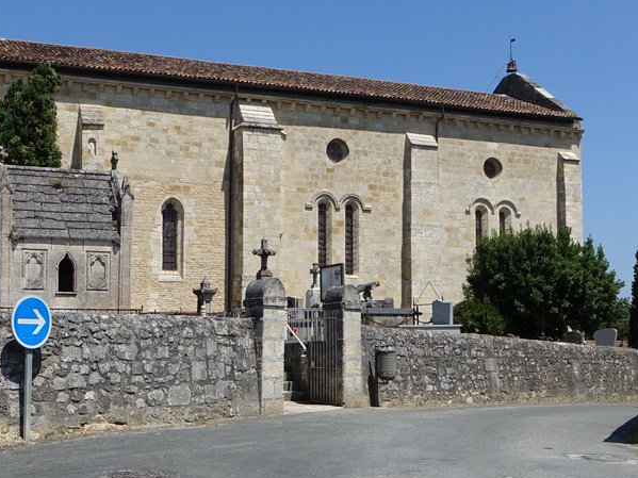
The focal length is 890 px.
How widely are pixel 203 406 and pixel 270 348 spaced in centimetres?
200

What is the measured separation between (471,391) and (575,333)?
48.0ft

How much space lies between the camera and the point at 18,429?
424 inches

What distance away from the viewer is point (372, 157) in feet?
120

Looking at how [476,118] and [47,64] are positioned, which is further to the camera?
[476,118]

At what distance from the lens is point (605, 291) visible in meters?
34.5

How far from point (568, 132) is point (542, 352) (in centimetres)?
2131

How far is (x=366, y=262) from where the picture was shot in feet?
118

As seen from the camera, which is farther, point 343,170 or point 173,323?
point 343,170

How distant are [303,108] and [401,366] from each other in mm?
19233

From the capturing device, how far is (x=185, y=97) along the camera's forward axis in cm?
3302

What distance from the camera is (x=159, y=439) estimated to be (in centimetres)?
1091

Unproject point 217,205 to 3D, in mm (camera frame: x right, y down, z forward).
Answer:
(-3835, -1248, 33530)

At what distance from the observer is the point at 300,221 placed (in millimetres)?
34928

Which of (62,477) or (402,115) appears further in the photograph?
(402,115)

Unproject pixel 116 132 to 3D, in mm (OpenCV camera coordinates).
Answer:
(-7294, -3839, 31767)

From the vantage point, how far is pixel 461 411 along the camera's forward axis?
55.5 feet

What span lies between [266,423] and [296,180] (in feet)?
73.1

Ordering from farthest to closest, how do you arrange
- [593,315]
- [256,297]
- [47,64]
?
[593,315] > [47,64] > [256,297]

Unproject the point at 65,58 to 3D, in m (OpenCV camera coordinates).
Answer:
(-9.07, -6.48, 31.47)

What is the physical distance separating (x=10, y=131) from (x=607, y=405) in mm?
18961

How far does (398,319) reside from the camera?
28879 mm

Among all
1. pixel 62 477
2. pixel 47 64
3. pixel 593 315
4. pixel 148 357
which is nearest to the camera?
pixel 62 477
